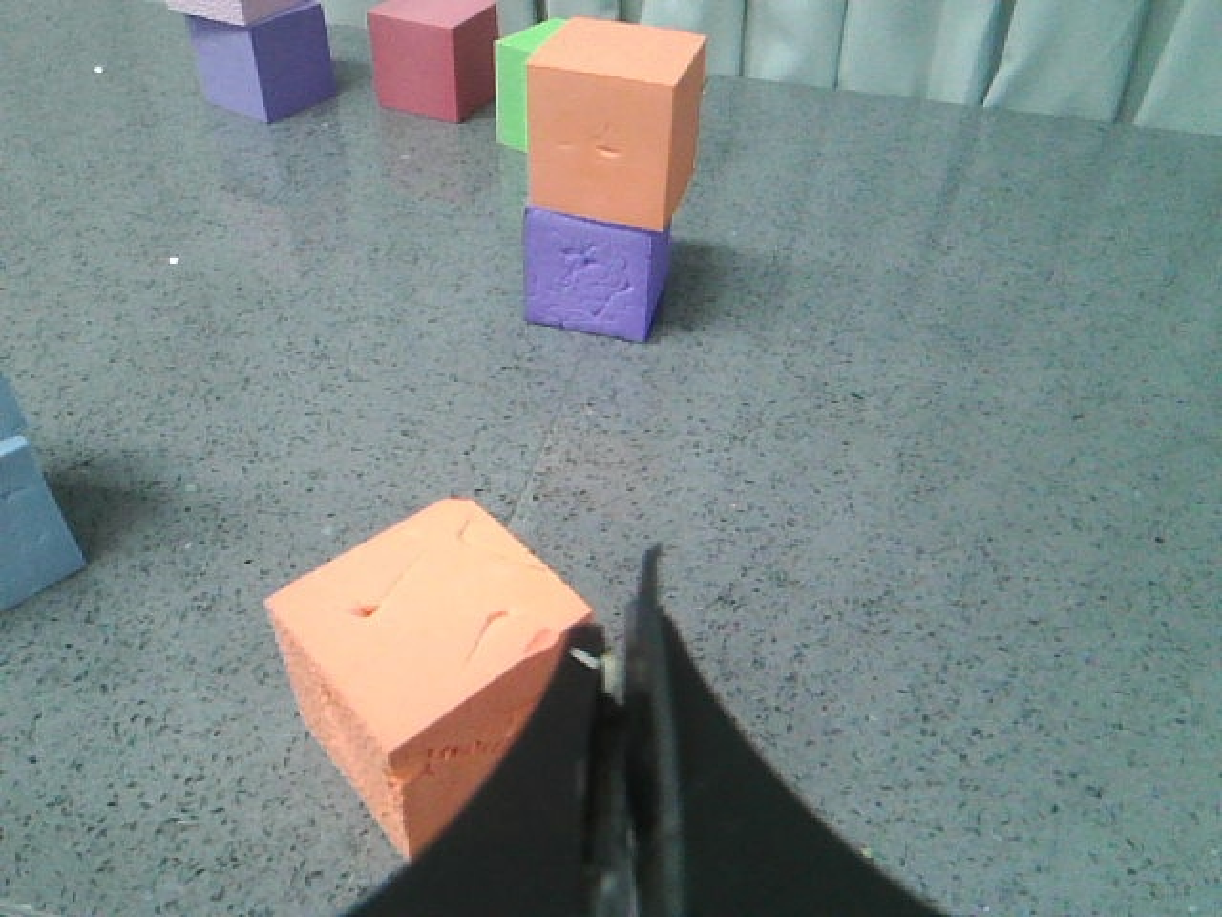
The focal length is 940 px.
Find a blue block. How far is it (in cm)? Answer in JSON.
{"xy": [41, 553], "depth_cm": 31.3}
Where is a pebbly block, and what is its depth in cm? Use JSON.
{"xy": [596, 276], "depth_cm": 42.1}
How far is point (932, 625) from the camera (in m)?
0.322
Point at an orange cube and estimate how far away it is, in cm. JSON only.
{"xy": [613, 86], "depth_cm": 36.5}
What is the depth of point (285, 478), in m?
0.363
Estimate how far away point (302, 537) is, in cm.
34.1
